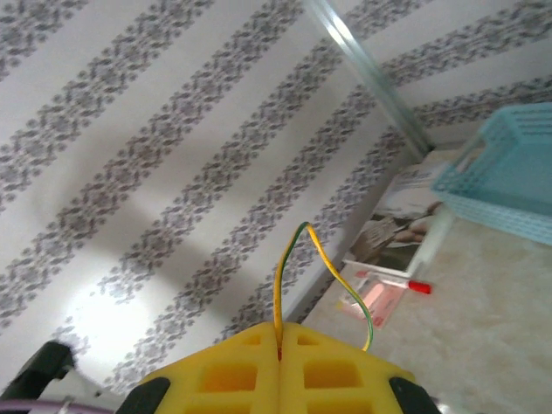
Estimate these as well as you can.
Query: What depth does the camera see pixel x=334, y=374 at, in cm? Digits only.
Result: 7.1
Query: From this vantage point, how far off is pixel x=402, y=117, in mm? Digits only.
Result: 846
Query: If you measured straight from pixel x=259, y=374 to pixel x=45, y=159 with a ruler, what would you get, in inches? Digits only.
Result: 26.5
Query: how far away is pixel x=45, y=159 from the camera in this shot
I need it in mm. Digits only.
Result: 594
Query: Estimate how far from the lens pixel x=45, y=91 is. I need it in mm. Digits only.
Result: 583
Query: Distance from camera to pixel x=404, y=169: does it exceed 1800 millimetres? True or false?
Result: False.
